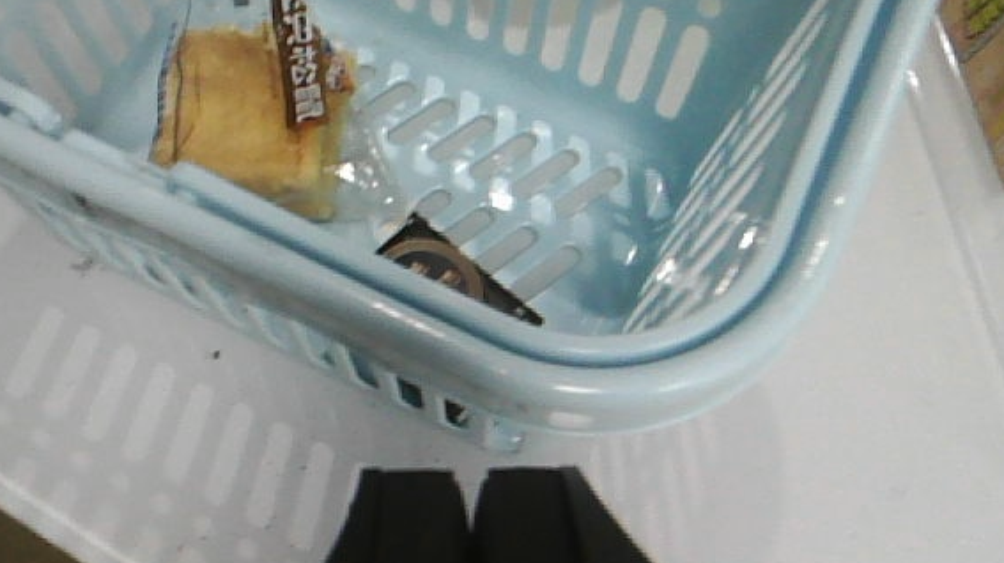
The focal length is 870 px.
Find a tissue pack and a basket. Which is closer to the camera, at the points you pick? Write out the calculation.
Tissue pack: pixel (455, 271), depth ≈ 36.0 cm
Basket: pixel (671, 365), depth ≈ 17.8 cm
Depths: 17.8 < 36.0
Closer: basket
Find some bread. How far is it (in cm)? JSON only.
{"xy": [259, 110], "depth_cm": 36.3}
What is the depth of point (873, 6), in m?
0.223
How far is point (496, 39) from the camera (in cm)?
40.6
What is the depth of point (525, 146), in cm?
41.9
